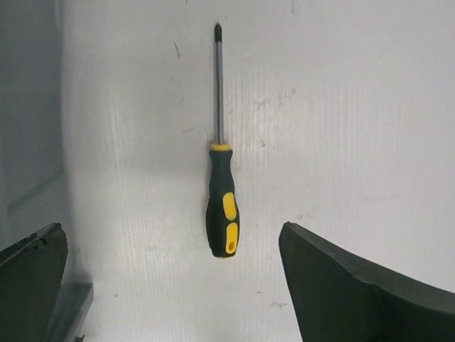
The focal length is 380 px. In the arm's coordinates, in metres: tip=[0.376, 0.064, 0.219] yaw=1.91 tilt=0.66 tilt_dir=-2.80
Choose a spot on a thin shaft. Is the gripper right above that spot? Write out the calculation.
Thin shaft: pixel (219, 32)
Spot straight below the gripper: (177, 149)
Error right in the image ~ 0.034 m
Error up in the image ~ 0.097 m
Image right, in the arm's axes = (cos(yaw), sin(yaw)) = (cos(1.91), sin(1.91)) = (-0.333, 0.943)
Image up, in the arm's axes = (-sin(yaw), cos(yaw)) = (-0.943, -0.333)
Move = error right * image right + error up * image up = 0.034 * (-0.333, 0.943) + 0.097 * (-0.943, -0.333) = (-0.103, 0.000) m
Target = tip + move = (0.376, 0.064) + (-0.103, 0.000) = (0.273, 0.064) m
Length of the move = sqrt((-0.103)**2 + 0.000**2) = 0.103 m
Lined up (within 0.02 m)? 0.103 >= 0.02, so no
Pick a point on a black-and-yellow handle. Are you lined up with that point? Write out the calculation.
Black-and-yellow handle: pixel (221, 216)
Spot straight below the gripper: (177, 149)
Error right in the image ~ 0.037 m
Error up in the image ~ -0.055 m
Image right, in the arm's axes = (cos(yaw), sin(yaw)) = (cos(1.91), sin(1.91)) = (-0.333, 0.943)
Image up, in the arm's axes = (-sin(yaw), cos(yaw)) = (-0.943, -0.333)
Move = error right * image right + error up * image up = 0.037 * (-0.333, 0.943) + (-0.055) * (-0.943, -0.333) = (0.040, 0.053) m
Target = tip + move = (0.376, 0.064) + (0.040, 0.053) = (0.416, 0.117) m
Length of the move = sqrt(0.040**2 + 0.053**2) = 0.066 m
Lined up (within 0.02 m)? 0.066 >= 0.02, so no
